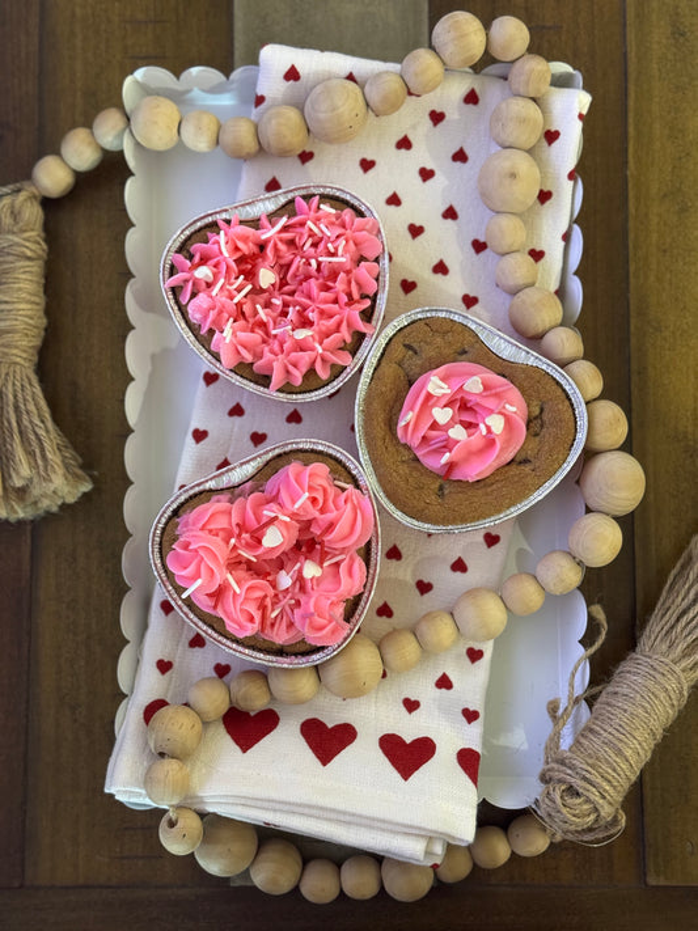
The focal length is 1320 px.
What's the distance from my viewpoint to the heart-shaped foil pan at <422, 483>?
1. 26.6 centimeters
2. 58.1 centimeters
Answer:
2
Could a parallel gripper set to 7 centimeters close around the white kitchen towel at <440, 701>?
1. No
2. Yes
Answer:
1
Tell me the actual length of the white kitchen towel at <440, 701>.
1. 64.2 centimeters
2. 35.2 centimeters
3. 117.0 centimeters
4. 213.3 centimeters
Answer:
2
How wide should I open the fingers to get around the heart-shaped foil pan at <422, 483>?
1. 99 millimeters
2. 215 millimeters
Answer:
1
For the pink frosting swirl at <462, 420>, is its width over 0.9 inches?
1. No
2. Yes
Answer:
2
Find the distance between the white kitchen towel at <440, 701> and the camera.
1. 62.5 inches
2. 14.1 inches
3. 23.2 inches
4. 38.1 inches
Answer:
3
